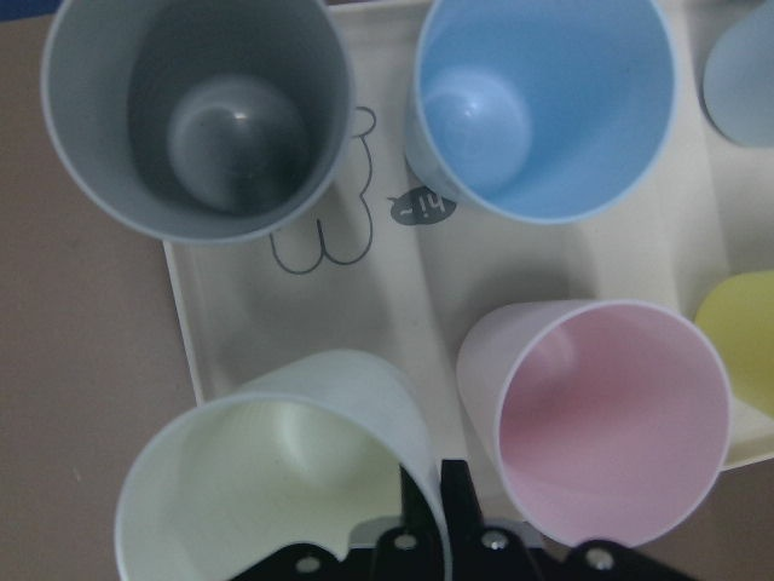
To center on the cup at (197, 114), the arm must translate left.
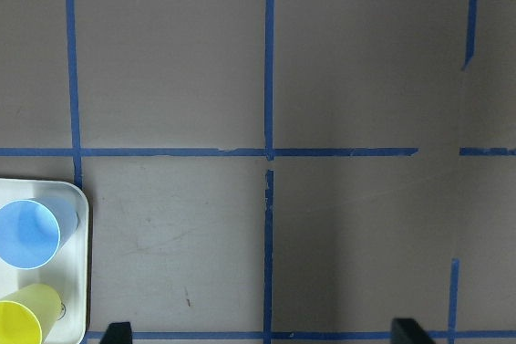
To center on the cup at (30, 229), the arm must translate left.
